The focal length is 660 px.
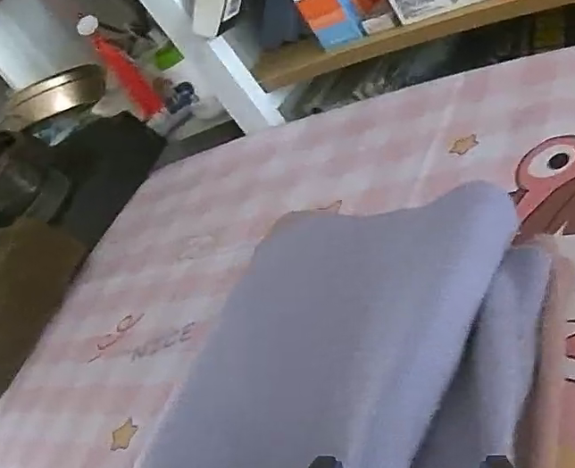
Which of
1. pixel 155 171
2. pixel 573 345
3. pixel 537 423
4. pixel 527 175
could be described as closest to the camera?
pixel 537 423

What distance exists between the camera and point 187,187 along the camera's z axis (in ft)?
2.208

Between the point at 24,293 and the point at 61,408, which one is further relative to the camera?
the point at 24,293

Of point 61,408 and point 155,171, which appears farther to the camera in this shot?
point 155,171

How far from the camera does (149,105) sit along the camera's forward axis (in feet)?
2.422

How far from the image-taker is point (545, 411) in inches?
9.12

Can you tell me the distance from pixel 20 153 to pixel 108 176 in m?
0.108

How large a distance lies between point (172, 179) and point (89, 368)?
0.841 feet

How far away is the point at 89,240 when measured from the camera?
71.8 centimetres

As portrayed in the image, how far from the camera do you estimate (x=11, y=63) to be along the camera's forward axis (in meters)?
0.896

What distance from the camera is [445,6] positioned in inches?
19.87

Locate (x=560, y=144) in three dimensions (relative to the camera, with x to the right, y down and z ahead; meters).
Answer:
(0.158, -0.056, 0.369)

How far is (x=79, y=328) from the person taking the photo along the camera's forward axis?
1.952 ft

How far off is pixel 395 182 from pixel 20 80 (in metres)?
0.684

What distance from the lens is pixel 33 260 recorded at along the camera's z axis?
2.158 ft

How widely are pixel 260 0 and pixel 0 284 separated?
0.386 metres

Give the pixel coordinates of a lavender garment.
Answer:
(357, 335)

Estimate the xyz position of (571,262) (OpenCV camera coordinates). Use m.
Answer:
(0.135, 0.012, 0.299)
